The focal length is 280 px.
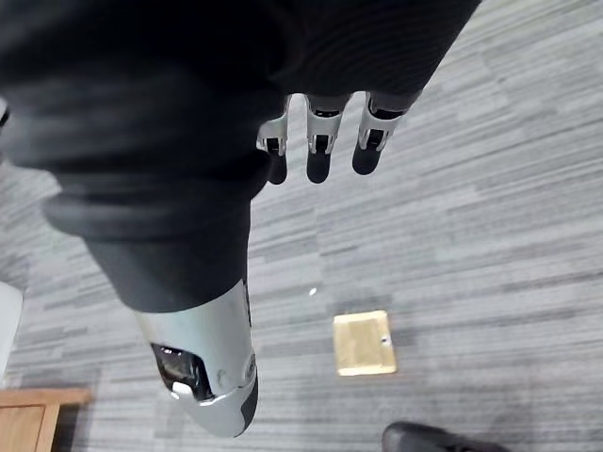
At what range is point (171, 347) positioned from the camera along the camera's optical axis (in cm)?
6.6

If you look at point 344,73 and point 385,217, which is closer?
point 344,73

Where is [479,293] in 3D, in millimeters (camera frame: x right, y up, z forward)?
(352, -107, 535)

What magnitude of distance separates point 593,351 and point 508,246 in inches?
8.15

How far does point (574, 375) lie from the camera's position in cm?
43.5

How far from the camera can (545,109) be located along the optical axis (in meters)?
0.612

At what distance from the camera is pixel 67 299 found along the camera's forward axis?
120.6 centimetres

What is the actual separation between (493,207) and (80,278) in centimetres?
150.7

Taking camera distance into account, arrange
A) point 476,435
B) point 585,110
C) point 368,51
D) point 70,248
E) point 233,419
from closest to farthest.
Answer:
point 368,51
point 233,419
point 476,435
point 585,110
point 70,248

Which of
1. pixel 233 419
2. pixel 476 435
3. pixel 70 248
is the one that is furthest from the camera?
pixel 70 248

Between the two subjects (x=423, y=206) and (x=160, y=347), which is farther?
(x=423, y=206)

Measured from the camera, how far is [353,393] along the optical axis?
0.561 metres

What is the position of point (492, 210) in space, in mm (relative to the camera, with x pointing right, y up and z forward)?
(410, 55, 582)

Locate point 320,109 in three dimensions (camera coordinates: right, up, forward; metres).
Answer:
(0.011, 0.051, 0.112)

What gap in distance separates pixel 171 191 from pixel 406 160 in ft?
2.487

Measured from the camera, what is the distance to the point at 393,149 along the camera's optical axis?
0.744 m

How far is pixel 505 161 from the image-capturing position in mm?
608

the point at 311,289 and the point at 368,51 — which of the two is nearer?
the point at 368,51

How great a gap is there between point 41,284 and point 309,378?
58.21 inches

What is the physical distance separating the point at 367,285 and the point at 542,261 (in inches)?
12.53

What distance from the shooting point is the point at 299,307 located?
2.252ft

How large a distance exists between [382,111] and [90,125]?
0.379 feet

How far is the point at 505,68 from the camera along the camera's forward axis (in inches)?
27.31
